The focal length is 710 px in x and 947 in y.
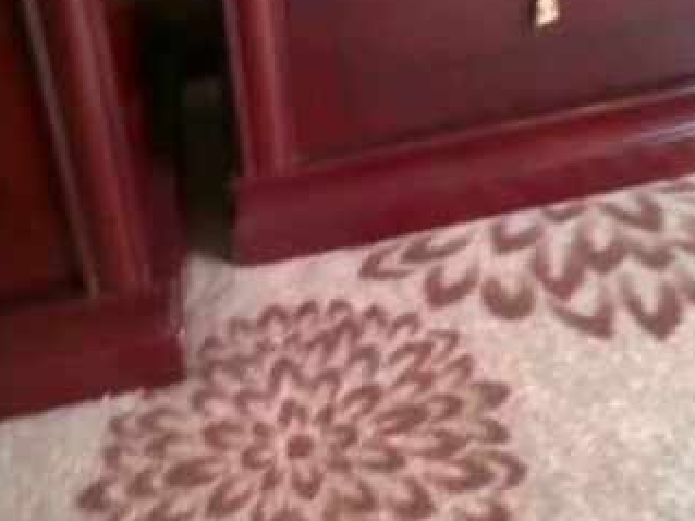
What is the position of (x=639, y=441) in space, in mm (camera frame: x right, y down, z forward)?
(190, 90, 469)

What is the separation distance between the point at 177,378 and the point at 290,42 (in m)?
0.25

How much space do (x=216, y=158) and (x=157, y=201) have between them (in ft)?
0.94

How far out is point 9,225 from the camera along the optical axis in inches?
20.74

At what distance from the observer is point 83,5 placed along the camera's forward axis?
482 millimetres

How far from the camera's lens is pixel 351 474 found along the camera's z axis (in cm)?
47.0

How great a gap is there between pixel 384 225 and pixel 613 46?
0.823ft

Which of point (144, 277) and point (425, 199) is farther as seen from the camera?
point (425, 199)

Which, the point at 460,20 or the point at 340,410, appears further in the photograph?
the point at 460,20

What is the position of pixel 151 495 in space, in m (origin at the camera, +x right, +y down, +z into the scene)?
(-0.138, 0.123, 0.472)

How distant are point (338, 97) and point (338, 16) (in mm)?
55

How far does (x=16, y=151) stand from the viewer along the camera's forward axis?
0.51 metres

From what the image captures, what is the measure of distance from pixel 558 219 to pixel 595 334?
5.91 inches

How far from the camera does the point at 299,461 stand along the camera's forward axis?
48.4 centimetres

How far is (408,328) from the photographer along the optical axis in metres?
0.59

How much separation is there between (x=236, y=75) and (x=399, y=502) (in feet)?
1.13

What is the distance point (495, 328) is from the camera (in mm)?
574

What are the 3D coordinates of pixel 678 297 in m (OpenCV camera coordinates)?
(0.263, 0.024, 0.583)

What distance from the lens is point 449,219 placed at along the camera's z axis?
70.4cm

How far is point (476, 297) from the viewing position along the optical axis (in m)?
0.61

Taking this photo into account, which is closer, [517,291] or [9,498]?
[9,498]
